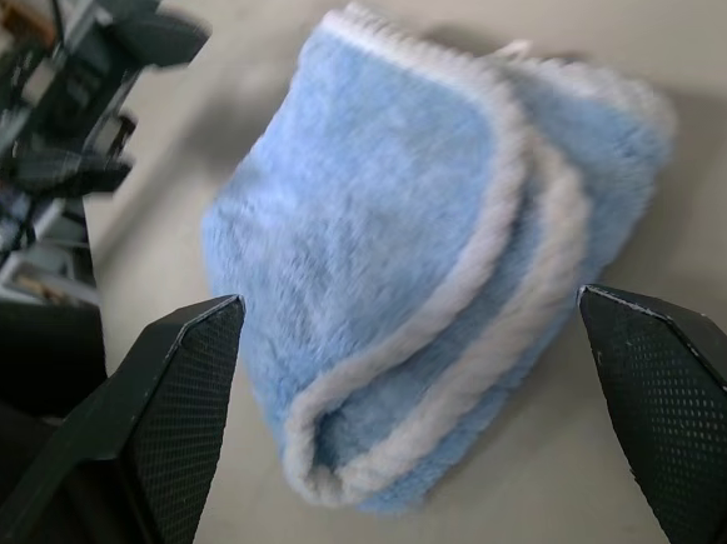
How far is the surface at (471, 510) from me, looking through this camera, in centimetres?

10.7

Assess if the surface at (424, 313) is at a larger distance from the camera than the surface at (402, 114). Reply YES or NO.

NO.

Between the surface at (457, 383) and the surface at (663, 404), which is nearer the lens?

surface at (663, 404)

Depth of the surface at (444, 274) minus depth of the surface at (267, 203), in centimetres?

-7.3

